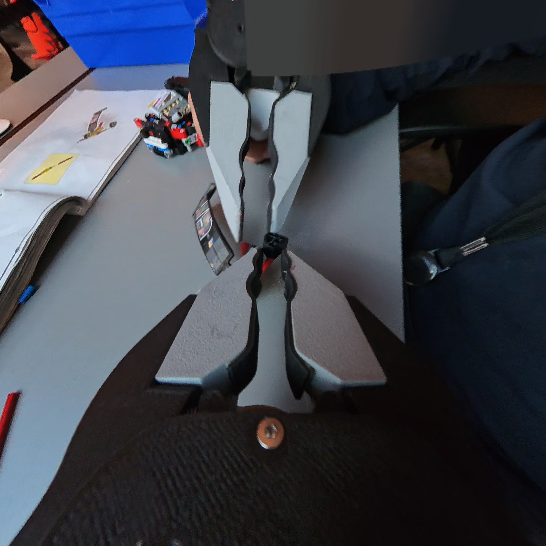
Query: Camera distance of the partly built red-and-black model at pixel <168, 133> in m? No need to be exact. Answer in a sentence.
Result: The z-distance from the camera to the partly built red-and-black model at pixel <168, 133> is 0.27 m.
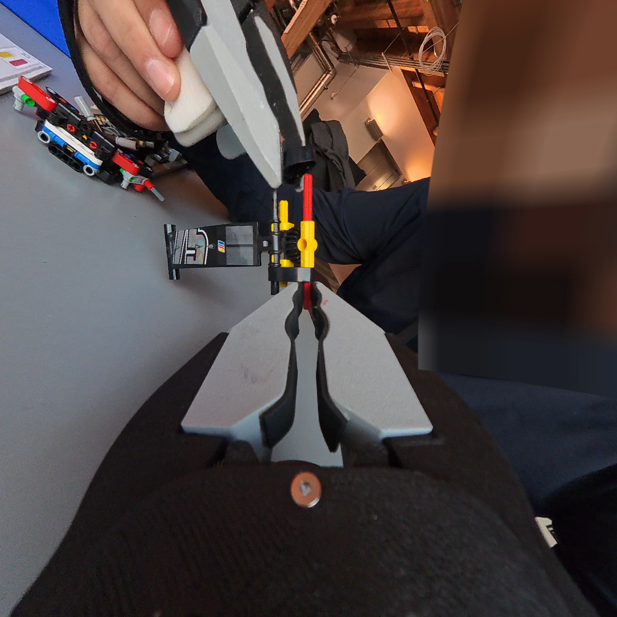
Query: Camera distance of the small toy-brick assembly at pixel <293, 247> in m? No need to be exact. Answer in a sentence.
Result: The z-distance from the camera to the small toy-brick assembly at pixel <293, 247> is 0.14 m.
